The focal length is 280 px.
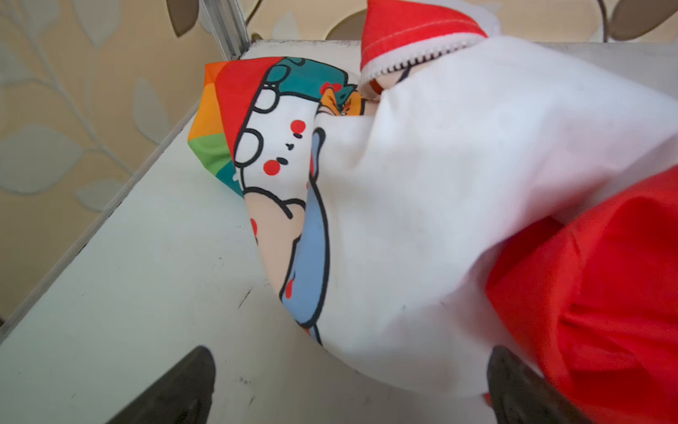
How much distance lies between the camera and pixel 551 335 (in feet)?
0.25

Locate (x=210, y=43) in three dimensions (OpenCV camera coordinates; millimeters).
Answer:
(-189, -234, 413)

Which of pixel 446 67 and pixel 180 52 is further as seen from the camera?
pixel 180 52

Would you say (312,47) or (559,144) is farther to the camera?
(312,47)

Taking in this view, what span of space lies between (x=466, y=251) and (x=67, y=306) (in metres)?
0.25

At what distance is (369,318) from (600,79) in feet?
0.37

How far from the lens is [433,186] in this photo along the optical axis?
3.66 inches

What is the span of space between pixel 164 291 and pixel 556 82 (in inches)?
9.19

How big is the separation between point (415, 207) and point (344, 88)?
0.446 ft

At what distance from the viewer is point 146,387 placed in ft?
0.52

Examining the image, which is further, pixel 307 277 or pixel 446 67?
pixel 307 277

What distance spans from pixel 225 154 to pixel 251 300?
0.10m

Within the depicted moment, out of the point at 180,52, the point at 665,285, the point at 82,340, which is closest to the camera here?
the point at 665,285

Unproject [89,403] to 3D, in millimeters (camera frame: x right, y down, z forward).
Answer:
(-135, 97, 159)

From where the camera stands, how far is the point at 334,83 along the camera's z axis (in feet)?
0.66

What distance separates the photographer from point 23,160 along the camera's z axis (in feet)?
0.77

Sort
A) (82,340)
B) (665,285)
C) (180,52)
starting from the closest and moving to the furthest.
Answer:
(665,285) < (82,340) < (180,52)

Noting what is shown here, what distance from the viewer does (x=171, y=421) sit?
7.8cm

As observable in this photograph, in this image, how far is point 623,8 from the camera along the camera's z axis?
0.29 m

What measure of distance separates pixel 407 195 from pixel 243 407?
134mm

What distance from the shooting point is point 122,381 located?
163mm

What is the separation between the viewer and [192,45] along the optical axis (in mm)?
381

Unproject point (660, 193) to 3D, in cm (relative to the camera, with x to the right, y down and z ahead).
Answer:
(9.1, -0.5, 7.4)
